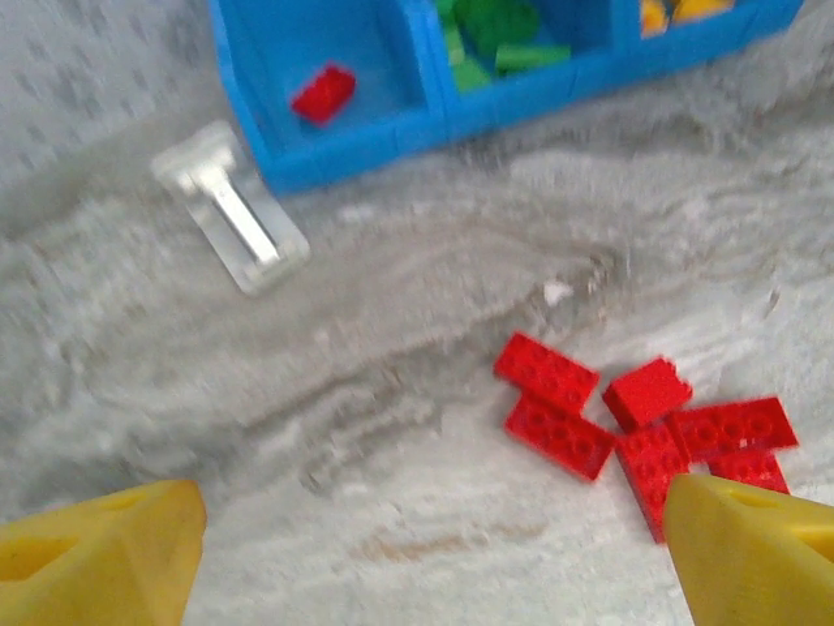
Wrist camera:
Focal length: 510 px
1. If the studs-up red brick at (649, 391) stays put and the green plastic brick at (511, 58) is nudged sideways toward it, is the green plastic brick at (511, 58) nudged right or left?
right
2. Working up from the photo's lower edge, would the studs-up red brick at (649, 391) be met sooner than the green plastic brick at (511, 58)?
yes
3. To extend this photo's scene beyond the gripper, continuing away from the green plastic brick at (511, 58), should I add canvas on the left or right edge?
left
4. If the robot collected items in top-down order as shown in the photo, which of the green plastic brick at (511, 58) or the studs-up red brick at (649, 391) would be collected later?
the studs-up red brick
